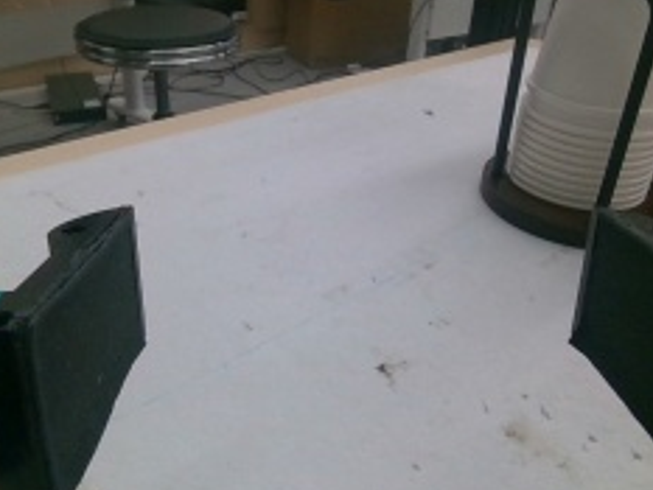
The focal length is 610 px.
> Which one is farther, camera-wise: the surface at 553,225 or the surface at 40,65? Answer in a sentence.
Comparing the surface at 40,65 and the surface at 553,225, the more distant object is the surface at 40,65.
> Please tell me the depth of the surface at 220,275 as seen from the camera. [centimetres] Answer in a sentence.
In camera coordinates, the surface at 220,275 has a depth of 27.7 cm.
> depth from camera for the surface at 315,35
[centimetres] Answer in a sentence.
The picture puts the surface at 315,35 at a depth of 263.6 cm.
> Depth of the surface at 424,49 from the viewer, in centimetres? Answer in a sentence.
The estimated depth of the surface at 424,49 from the camera is 233.2 cm.
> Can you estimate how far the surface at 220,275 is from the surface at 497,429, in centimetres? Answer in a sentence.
The distance of the surface at 497,429 from the surface at 220,275 is about 13.6 cm.
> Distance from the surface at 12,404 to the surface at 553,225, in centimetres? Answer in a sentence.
The estimated distance from the surface at 12,404 to the surface at 553,225 is 29.0 cm.
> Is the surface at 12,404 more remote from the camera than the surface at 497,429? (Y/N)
N
